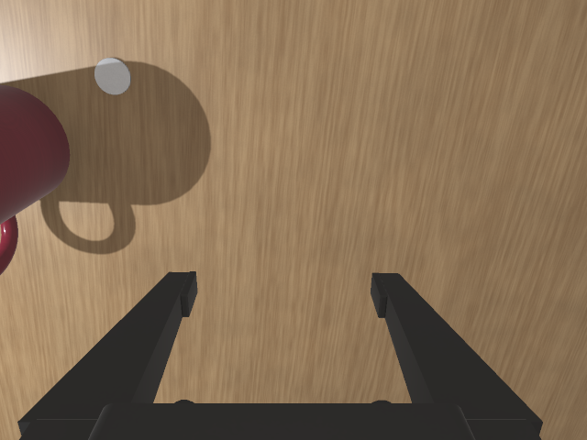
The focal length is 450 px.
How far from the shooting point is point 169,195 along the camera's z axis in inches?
12.72

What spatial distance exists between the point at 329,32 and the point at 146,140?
0.461 ft

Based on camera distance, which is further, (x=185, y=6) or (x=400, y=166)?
(x=400, y=166)

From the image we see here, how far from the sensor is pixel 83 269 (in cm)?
34.5

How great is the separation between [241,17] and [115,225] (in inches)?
6.73

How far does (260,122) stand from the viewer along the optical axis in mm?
304

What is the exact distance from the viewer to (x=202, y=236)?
0.335 metres

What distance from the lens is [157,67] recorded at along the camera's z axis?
291 millimetres

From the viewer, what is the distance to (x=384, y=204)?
12.83 inches

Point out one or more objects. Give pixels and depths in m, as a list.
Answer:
- coin (112, 76): 0.291 m

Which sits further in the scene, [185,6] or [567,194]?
[567,194]

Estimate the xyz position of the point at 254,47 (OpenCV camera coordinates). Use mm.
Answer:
(-25, -109, 286)

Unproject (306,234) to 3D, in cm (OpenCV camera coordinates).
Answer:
(1.0, 1.0, 33.4)

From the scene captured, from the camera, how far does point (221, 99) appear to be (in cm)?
29.8

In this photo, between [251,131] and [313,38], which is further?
[251,131]

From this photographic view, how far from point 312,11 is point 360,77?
0.050m

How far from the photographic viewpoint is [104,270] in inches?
13.61

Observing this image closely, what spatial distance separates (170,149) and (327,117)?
0.360 ft
